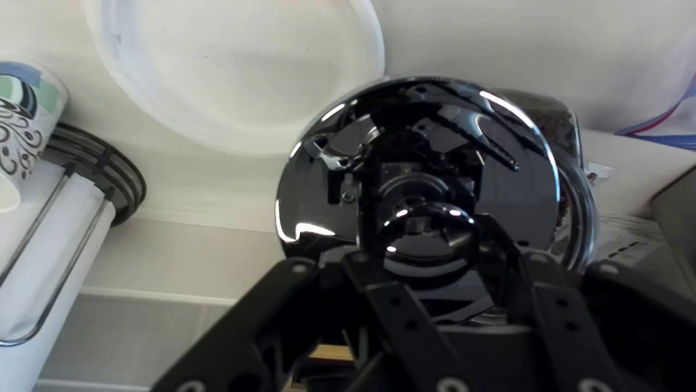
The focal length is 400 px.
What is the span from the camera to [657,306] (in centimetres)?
10.2

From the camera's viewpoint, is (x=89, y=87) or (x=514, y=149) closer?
(x=514, y=149)

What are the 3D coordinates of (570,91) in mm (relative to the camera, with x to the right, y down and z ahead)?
(192, -93, 350)

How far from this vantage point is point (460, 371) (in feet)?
0.237

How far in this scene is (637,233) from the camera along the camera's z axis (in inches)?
20.28

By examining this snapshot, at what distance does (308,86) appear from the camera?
0.353m

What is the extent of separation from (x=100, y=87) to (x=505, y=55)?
0.357 m

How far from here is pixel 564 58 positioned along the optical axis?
12.77 inches

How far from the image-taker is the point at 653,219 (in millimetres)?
498

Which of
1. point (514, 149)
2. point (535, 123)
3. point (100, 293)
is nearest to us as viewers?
point (514, 149)

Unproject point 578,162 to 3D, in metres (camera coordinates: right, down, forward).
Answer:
(0.152, -0.023, 0.266)

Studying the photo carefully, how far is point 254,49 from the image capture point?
0.327 meters

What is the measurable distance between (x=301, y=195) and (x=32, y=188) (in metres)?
0.335

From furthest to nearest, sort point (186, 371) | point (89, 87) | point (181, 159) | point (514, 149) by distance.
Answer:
point (181, 159) > point (89, 87) > point (514, 149) > point (186, 371)

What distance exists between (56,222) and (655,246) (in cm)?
70.6

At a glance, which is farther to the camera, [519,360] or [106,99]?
[106,99]

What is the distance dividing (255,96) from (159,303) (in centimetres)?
29.7

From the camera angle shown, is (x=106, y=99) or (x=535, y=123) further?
(x=106, y=99)

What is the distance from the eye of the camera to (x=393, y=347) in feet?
0.264

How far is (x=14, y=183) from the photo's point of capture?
0.311 meters

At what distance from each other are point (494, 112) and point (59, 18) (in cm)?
33.9

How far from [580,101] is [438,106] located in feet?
0.865

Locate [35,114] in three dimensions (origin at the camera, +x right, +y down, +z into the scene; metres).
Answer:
(-0.259, -0.069, 0.329)
